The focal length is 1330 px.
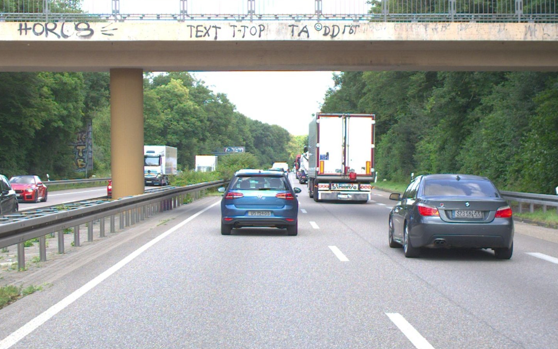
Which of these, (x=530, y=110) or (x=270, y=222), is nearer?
(x=270, y=222)

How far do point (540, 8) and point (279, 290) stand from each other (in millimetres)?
35189

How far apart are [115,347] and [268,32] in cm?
3065

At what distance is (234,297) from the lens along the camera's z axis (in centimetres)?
1563

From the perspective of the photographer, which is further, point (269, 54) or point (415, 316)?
point (269, 54)

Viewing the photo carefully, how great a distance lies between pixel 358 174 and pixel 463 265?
120ft

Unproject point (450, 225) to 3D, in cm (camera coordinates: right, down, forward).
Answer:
(273, 81, 2121)

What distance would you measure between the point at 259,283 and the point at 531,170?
43098 millimetres

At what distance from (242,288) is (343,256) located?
6615 millimetres

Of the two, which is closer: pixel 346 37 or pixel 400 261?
pixel 400 261

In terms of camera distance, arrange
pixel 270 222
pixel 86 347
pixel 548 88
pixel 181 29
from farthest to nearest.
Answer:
pixel 548 88, pixel 181 29, pixel 270 222, pixel 86 347

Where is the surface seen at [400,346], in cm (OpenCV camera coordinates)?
(106, 148, 1161)

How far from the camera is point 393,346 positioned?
11.6m

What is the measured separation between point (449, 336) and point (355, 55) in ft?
104

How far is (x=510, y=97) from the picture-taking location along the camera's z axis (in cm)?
6969

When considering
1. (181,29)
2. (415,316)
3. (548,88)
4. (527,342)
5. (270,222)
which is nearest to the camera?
(527,342)

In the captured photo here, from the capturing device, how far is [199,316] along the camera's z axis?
13.5 meters

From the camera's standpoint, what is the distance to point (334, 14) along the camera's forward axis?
48669 mm

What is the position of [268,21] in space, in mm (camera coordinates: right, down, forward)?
(-339, -4700, 41225)

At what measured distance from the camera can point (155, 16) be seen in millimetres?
41113

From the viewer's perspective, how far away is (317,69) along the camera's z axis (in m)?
46.2

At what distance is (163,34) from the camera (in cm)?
4098

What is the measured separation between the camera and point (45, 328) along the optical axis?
12.3 meters
